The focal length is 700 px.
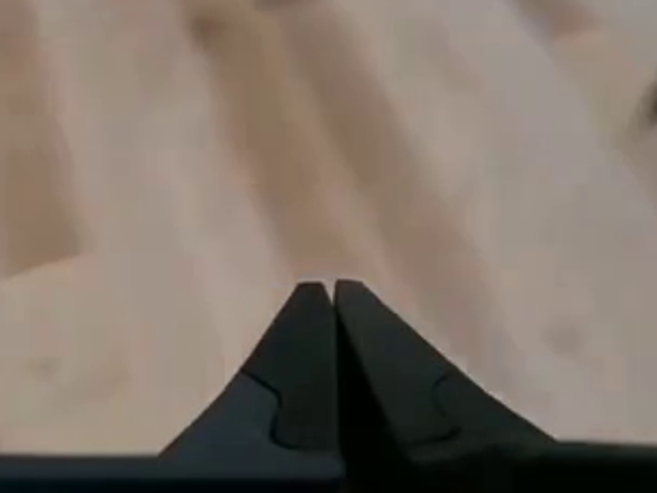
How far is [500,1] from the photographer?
41.4 centimetres

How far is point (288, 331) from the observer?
0.086 meters

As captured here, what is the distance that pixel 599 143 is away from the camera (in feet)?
1.192

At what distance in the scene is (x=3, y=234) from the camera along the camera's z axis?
34.6 cm

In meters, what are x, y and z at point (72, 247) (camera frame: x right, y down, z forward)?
(-0.129, 0.001, 0.341)

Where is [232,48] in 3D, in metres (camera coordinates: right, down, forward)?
(-0.057, -0.116, 0.403)

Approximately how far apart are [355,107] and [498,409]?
1.067 feet

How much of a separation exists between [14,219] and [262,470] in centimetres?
35.4

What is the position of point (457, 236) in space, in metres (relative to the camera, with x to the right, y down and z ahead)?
(0.059, -0.005, 0.340)

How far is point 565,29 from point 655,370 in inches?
7.73

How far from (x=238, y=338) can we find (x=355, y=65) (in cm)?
17.1

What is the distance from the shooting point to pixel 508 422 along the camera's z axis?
68 mm

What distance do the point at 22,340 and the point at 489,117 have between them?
0.258 meters

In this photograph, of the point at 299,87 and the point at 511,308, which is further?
the point at 299,87

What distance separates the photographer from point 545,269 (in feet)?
1.086

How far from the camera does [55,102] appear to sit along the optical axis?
0.387m

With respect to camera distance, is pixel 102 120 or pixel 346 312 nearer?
pixel 346 312

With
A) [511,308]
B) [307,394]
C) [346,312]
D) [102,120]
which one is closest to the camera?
[307,394]

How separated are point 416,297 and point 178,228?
0.120 m

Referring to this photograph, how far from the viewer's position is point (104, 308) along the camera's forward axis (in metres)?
0.325

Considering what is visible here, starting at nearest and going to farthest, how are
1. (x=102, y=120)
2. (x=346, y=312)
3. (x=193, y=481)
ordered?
1. (x=193, y=481)
2. (x=346, y=312)
3. (x=102, y=120)

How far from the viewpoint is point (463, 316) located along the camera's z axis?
0.321 metres

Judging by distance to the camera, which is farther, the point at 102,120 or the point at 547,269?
the point at 102,120
